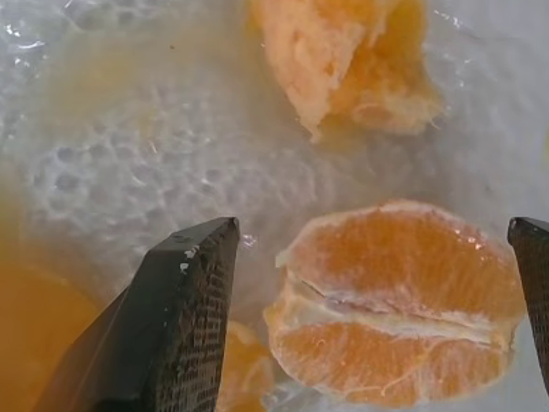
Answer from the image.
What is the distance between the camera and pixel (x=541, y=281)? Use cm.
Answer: approx. 9.4 cm
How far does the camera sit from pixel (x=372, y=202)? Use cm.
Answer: approx. 13.1 cm
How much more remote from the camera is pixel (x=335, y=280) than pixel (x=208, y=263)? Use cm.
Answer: approx. 2.4 cm
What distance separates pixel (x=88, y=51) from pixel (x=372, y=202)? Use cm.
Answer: approx. 7.2 cm
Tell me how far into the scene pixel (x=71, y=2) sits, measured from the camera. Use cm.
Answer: approx. 11.7 cm
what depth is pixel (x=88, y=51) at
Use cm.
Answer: approx. 11.8 cm
